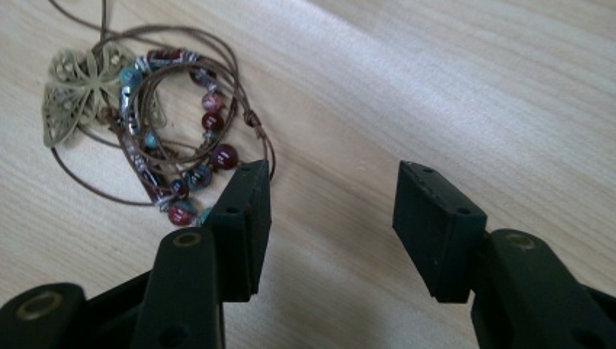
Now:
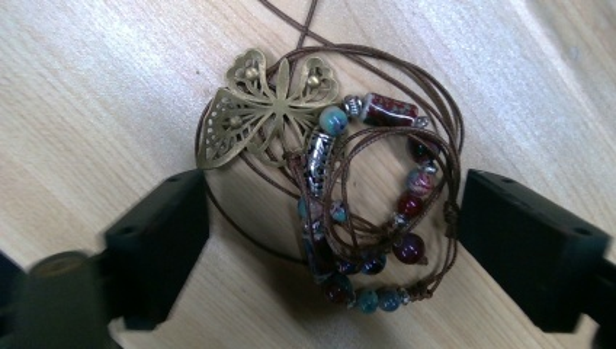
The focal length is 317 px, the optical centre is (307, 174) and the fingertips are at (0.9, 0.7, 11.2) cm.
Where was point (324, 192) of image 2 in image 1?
[138, 129]
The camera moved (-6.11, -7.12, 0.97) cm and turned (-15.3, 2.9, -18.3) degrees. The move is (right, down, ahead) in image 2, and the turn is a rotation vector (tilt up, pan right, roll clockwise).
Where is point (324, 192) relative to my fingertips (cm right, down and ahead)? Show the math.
Match in image 1: (138, 129)
Lens distortion: small
With the camera's turn undone = (138, 129) rotated by (15.3, -2.9, 18.3) degrees = (138, -27)
Disparity in y = -27 - 192 = -219 px
Pixels from centre = -27 - 174 = -201 px
Depth = (focal length · move down - pixels from centre · move ahead) / disparity = (317 · (-7.12) - (-201) · 0.97) / (-219) = (-2257.04 - (-194.97)) / (-219) = -2062.07 / (-219) = 9.4 cm
Right of the camera = (x - centre x) · depth / focal length = (324 - 307) · 9.4 / 317 = 0.5 cm
Down from the camera = (y - centre y) · depth / focal length = (192 - 174) · 9.4 / 317 = 0.5 cm
From the fingertips = (right, down, depth) - fingertips = (0.5, 0.5, 9.4) - (0.9, 0.7, 11.2) = (-0.4, -0.2, -1.8) cm
Is that point where the fingertips would close? yes
